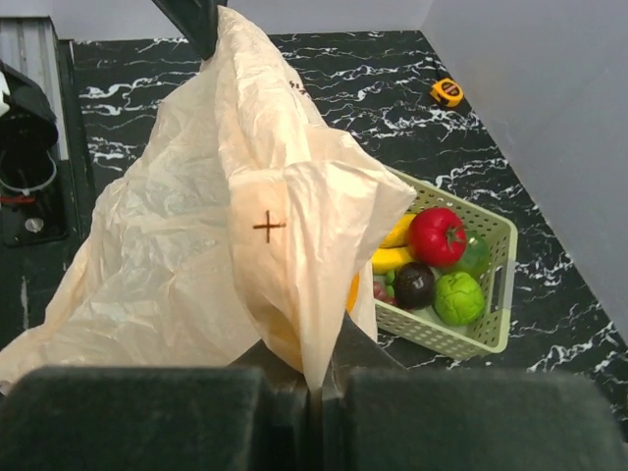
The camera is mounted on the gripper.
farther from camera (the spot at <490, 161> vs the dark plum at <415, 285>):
the spot at <490, 161>
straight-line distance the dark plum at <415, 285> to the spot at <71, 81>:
23.8 inches
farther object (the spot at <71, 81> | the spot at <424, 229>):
the spot at <71, 81>
